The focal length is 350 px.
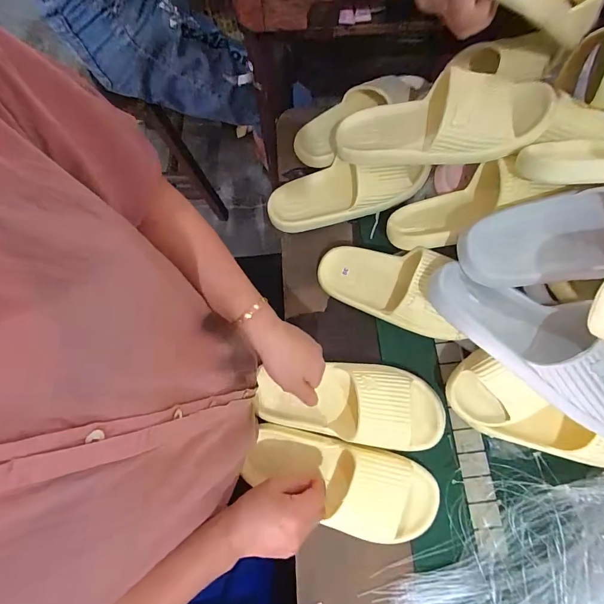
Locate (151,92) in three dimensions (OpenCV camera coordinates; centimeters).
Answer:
(-30.3, -41.9, 70.7)

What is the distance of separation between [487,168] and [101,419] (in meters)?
0.559

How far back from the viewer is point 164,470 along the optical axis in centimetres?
24.6

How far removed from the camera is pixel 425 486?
0.455m

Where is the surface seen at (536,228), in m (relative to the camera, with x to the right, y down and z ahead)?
(0.274, -0.086, 0.412)

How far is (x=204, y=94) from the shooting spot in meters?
0.698

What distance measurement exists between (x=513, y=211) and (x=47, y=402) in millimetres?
469

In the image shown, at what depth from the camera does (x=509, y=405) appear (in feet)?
1.457

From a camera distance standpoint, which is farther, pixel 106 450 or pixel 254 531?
pixel 254 531

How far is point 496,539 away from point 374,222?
18.45 inches

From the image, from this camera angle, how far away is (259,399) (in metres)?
0.488

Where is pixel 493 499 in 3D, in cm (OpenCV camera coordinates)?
(25.6, 26.5, 47.3)

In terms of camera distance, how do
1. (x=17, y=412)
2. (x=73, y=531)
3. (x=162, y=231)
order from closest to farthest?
(x=17, y=412)
(x=73, y=531)
(x=162, y=231)

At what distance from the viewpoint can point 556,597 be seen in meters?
0.425

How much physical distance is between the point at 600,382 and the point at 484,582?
11.21 inches

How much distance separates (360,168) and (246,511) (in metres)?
0.465

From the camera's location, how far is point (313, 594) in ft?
1.457

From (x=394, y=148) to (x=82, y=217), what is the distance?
1.308 ft

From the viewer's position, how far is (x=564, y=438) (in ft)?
1.473

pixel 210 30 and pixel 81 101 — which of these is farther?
pixel 210 30

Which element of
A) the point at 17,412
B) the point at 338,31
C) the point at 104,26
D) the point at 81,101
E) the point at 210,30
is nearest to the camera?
the point at 17,412

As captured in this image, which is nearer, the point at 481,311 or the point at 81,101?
the point at 81,101

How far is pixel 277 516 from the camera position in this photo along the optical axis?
0.378 meters
